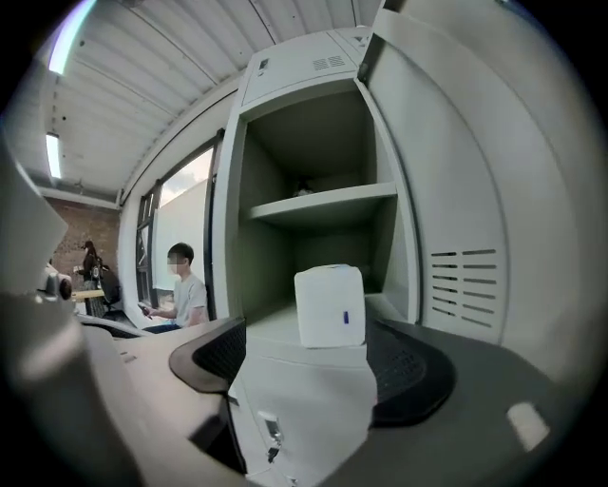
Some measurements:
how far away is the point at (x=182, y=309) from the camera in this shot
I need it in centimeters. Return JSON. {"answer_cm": 95.2}
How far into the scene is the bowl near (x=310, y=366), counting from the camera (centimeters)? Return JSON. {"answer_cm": null}
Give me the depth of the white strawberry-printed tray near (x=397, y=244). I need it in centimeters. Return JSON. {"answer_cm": null}
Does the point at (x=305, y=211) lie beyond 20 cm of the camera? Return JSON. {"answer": true}
